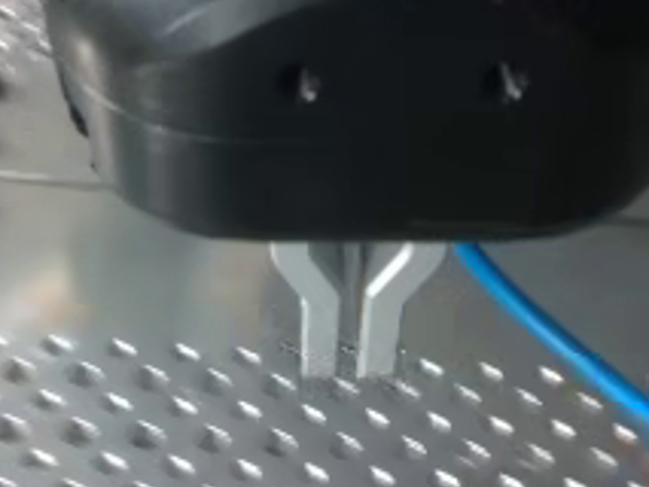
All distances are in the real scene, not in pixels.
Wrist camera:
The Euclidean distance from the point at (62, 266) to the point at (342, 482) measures 119 mm.
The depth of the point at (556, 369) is 310 mm.
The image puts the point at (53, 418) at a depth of 271 mm.
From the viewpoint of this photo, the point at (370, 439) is 283 mm away.
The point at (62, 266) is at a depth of 308 mm.
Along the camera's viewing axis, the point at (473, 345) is 311 mm out.
